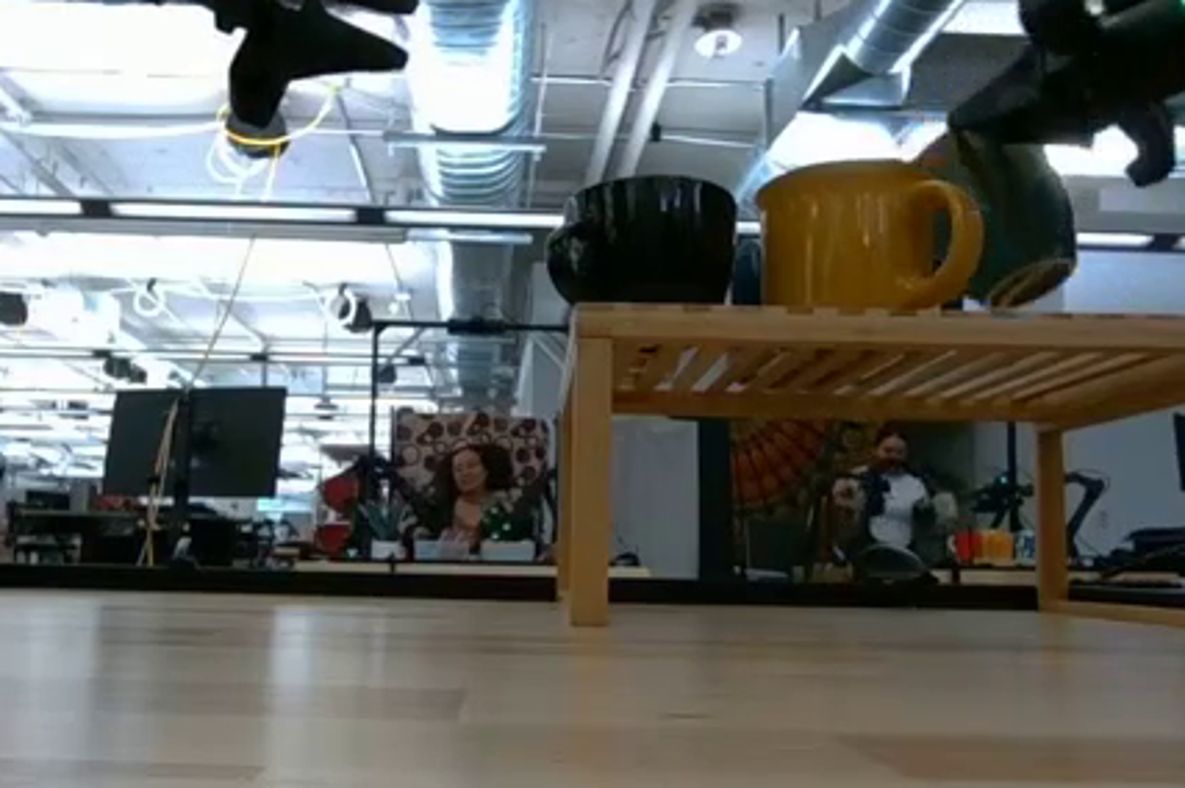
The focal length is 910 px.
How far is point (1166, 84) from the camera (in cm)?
49.6
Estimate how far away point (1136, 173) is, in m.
0.565
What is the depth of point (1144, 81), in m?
0.498
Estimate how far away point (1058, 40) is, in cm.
47.7
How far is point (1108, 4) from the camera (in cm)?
50.9
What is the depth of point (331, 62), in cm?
52.9
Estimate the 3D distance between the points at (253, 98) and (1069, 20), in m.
0.454
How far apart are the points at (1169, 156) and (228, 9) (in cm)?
56.5
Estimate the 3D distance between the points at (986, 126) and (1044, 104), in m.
0.058
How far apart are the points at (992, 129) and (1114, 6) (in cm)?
8.8
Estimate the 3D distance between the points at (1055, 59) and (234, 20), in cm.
45.1
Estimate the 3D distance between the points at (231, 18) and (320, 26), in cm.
5.4
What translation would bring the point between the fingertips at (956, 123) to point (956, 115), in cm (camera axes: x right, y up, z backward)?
-0.5, 0.2, 1.0
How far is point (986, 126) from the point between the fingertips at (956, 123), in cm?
1.9
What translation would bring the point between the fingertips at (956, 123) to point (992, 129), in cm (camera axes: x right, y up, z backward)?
1.6, -0.9, 1.5
